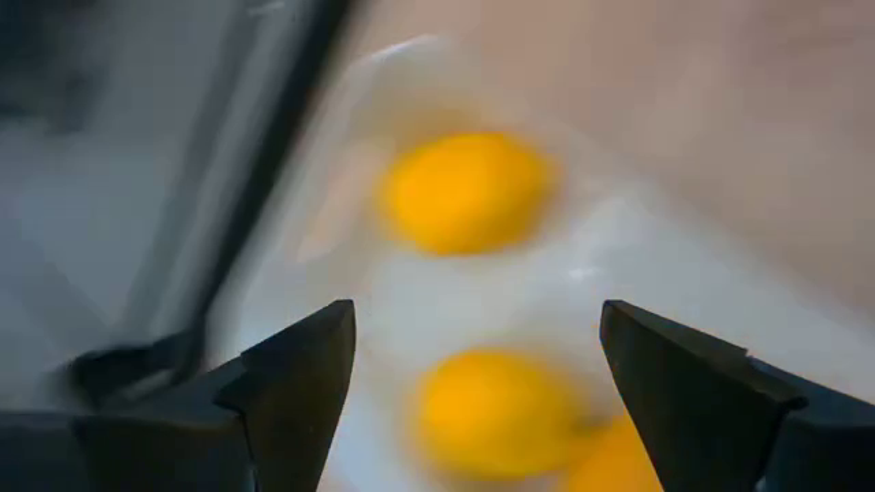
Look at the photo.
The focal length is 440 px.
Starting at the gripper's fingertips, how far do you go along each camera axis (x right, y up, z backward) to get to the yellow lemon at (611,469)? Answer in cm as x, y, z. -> [4.5, -5.1, -3.1]
